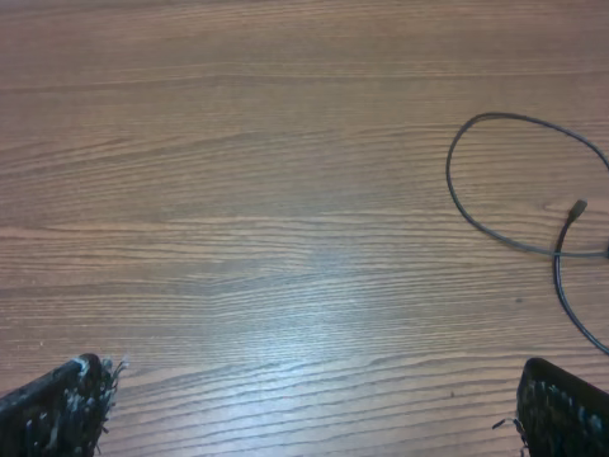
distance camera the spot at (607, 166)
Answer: About 50 cm
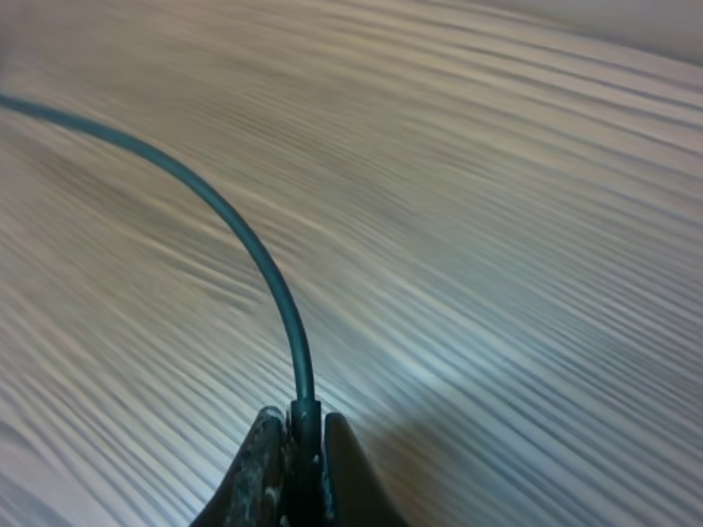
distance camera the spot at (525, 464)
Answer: About 14 cm
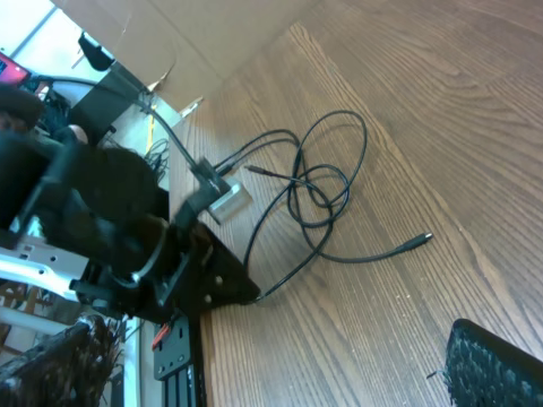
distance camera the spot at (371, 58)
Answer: About 61 cm
